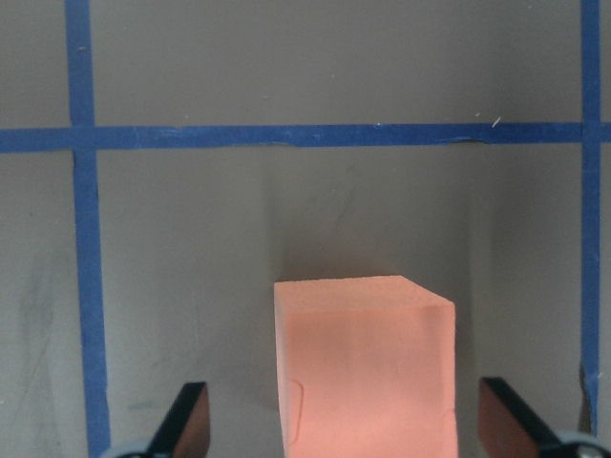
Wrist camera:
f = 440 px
Relative to the gripper's current aim, how far over and up or down is the block? I need it in inches. Format: JSON Count right and down as positive.
Answer: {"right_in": 0.3, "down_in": -0.8}
How far is the block from me, looking through this camera? I need it in inches. Format: JSON
Answer: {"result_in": 5.8}
